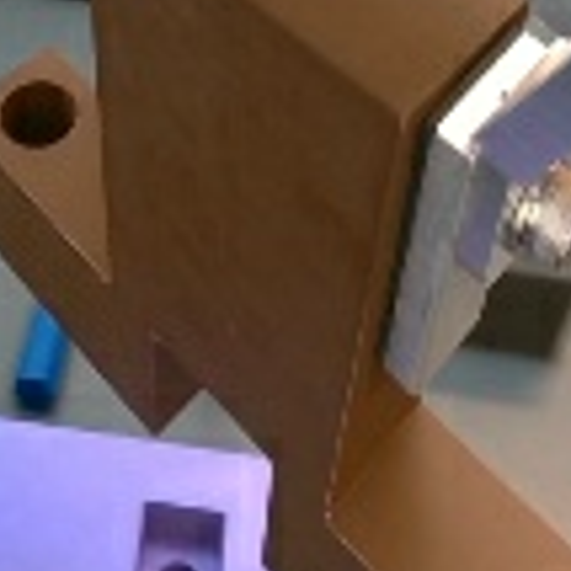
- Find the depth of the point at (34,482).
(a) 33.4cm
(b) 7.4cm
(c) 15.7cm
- a
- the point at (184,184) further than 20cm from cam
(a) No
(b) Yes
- a
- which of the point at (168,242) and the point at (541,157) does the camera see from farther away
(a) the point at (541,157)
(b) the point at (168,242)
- b
